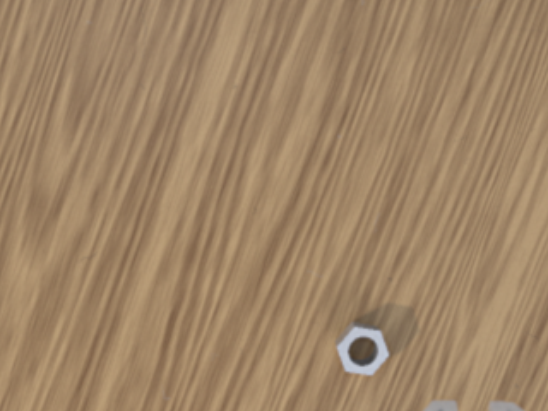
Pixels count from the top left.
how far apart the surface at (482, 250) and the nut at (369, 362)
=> Around 4.6 cm, point to point.
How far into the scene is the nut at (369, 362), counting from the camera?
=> 21.4 cm.
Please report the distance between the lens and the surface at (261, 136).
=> Depth: 21.4 cm.
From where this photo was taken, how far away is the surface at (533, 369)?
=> Its depth is about 22.0 cm.
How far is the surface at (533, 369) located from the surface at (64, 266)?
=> It comes to 13.6 cm.
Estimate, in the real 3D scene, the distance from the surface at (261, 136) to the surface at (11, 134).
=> Roughly 6.3 cm.
